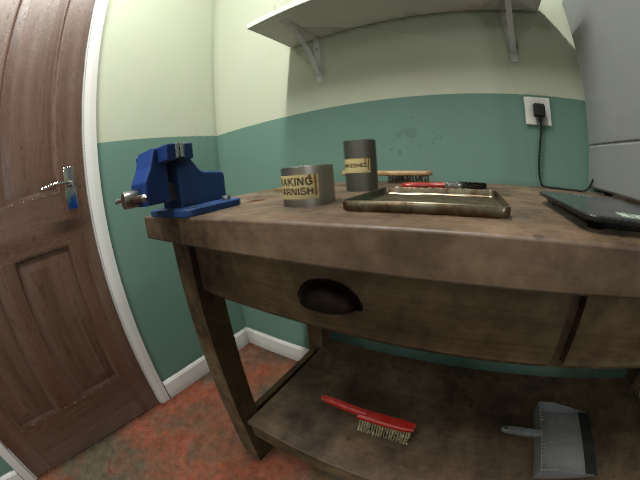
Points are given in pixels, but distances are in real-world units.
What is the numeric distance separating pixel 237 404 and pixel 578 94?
1333 mm

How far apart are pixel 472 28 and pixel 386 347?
1.184 m

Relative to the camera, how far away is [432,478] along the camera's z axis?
43.5 cm

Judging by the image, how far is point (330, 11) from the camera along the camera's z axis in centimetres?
61.8

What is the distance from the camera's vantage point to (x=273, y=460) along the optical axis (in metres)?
0.733

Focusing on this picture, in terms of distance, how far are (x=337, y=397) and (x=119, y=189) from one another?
1071mm

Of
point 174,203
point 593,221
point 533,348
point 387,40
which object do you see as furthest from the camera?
point 387,40

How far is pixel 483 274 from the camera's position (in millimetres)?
204

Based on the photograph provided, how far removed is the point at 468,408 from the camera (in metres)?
0.625

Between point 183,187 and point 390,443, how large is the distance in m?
0.782

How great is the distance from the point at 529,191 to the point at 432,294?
424 millimetres

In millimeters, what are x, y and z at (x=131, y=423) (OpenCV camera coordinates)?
(-842, 820, 805)

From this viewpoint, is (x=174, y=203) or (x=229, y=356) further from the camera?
(x=229, y=356)

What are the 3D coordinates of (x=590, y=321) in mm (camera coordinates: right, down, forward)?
(308, 93, 188)

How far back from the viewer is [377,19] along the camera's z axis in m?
0.665

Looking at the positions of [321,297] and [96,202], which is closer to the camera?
[321,297]

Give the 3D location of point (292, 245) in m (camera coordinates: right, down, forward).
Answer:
(-0.031, 0.006, 0.304)

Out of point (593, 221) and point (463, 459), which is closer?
point (593, 221)

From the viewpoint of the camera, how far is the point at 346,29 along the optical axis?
2.436ft

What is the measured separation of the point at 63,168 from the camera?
0.607 metres

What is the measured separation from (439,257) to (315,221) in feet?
0.433

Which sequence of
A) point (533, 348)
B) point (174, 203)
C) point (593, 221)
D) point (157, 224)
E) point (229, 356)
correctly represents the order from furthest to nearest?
point (229, 356)
point (157, 224)
point (174, 203)
point (533, 348)
point (593, 221)

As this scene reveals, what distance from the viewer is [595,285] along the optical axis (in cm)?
14.5
